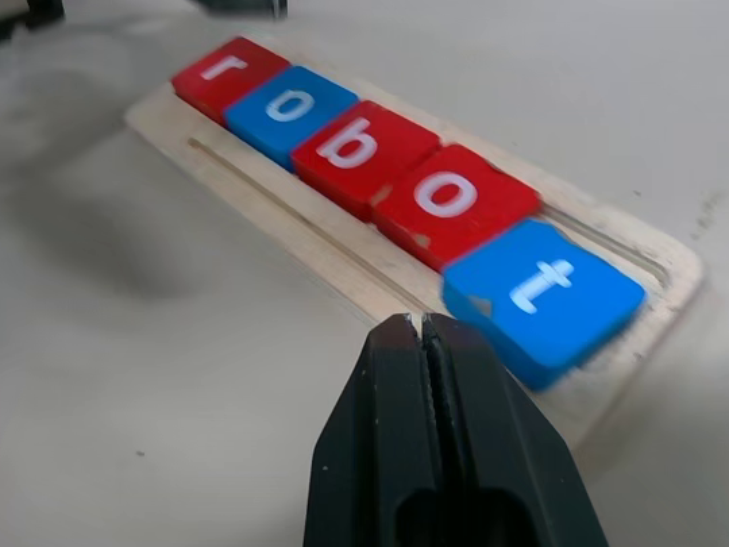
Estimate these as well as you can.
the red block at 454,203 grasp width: 3.2 cm.
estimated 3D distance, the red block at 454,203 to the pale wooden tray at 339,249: 3.1 cm.
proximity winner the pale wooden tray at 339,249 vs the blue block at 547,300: The blue block.
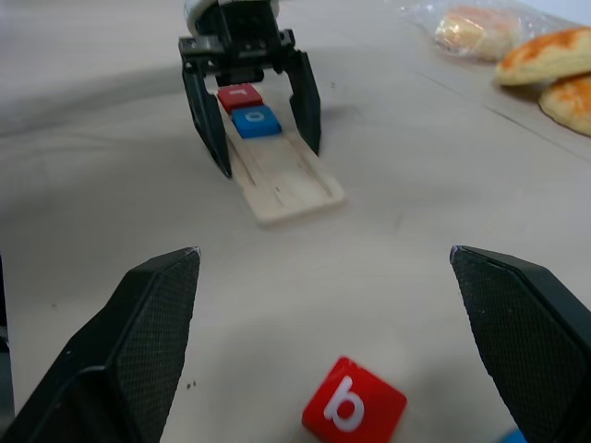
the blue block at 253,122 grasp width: 3.2 cm.
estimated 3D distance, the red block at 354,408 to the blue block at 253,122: 20.8 cm.
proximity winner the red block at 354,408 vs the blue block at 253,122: The red block.
